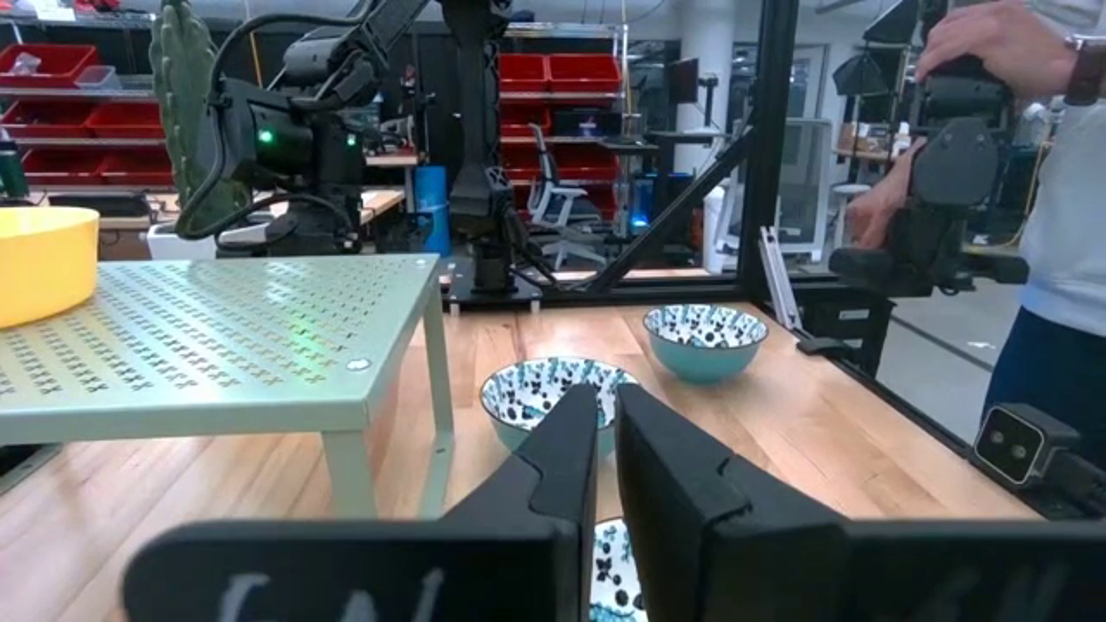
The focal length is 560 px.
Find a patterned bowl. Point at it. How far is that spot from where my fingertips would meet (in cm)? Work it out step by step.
Where the fingertips would meet: pixel (609, 414), depth ≈ 11.0 cm
Patterned bowl: pixel (712, 353), depth ≈ 49.2 cm
Forward = object depth - fingertip depth = 49.2 - 11.0 = 38.2 cm
Right of the fingertips ≈ 12.6 cm
Down from the fingertips ≈ 1.4 cm
Total distance = √(forward² + right² + down²) = √(38.2² + 12.6² + 1.4²) = 40.2 cm
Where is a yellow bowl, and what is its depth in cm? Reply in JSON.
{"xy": [47, 234], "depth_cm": 27.4}
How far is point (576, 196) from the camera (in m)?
3.665
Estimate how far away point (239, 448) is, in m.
0.443
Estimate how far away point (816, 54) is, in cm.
440.6
